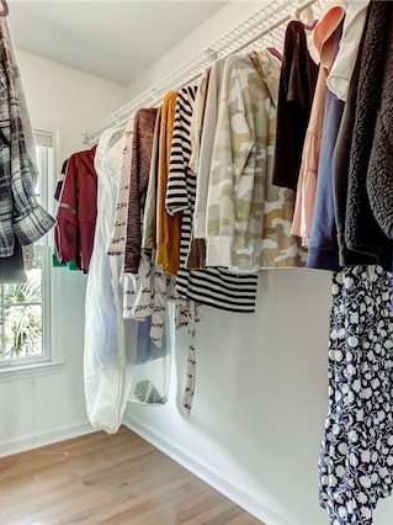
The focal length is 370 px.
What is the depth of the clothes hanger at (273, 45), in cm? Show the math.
Edge pixels: (277, 32), (280, 61)
Physical size: about 11.4 cm
Size in pixels = sqrt((280 - 277)^2 + (61 - 32)^2) = 29 px
Distance = focal length * physical size / size in pixels = 370 * 11.4 / 29 = 145.4 cm
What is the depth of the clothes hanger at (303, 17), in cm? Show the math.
Edge pixels: (306, 4), (306, 31)
Physical size: about 7.6 cm
Size in pixels = 31 - 4 = 27 px
Distance = focal length * physical size / size in pixels = 370 * 7.6 / 27 = 104.1 cm
